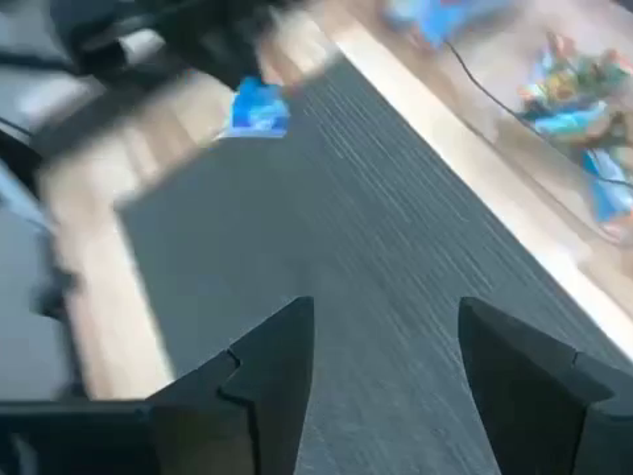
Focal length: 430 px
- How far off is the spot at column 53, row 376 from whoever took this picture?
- 0.487 m
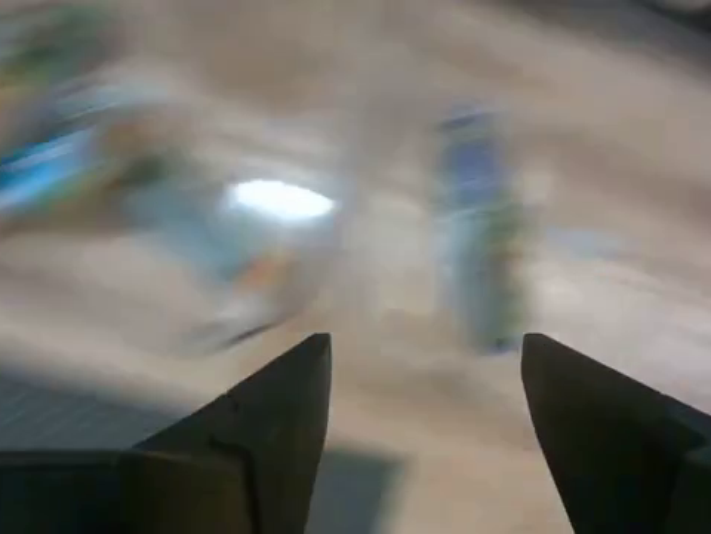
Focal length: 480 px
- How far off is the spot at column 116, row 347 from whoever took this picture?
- 0.260 m
